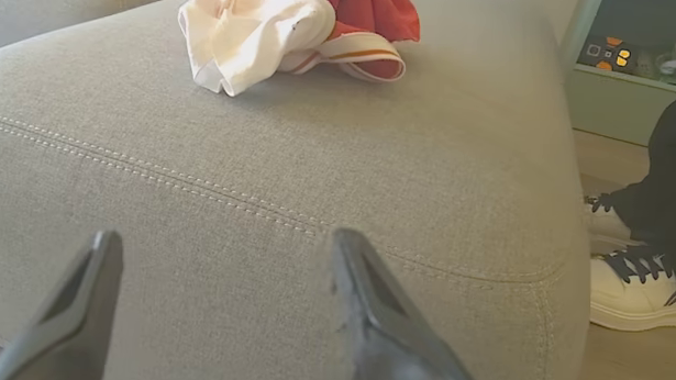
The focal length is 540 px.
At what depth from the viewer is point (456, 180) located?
1.225 feet

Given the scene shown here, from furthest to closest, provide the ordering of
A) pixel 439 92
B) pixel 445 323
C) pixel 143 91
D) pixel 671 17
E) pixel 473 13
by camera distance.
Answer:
pixel 671 17, pixel 473 13, pixel 439 92, pixel 143 91, pixel 445 323

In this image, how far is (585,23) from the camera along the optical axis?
4.832 feet

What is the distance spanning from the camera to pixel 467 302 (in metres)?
0.329

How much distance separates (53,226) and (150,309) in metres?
0.097

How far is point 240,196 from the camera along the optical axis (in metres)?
0.348

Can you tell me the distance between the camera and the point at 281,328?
1.136 ft

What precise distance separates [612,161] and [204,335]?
132.0 cm

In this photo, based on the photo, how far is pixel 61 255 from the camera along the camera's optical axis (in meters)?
0.383

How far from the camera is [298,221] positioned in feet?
1.117

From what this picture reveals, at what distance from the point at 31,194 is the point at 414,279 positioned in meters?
0.282

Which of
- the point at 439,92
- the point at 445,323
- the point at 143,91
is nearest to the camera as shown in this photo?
the point at 445,323

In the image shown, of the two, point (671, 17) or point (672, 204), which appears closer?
point (672, 204)

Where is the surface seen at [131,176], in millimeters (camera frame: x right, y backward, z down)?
(-143, -358, -9)

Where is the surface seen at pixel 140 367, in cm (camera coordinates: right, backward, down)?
(-15.5, -40.6, 14.0)

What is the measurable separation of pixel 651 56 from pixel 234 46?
140.3 centimetres

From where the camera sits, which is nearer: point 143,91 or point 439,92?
point 143,91

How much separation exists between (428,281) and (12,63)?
1.241 ft

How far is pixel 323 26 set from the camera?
40.5cm

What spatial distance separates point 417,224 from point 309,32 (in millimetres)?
164

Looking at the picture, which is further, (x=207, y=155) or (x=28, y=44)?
(x=28, y=44)

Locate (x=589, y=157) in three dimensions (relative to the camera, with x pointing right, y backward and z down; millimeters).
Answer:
(606, -1437, -80)

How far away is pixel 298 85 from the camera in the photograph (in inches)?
17.34
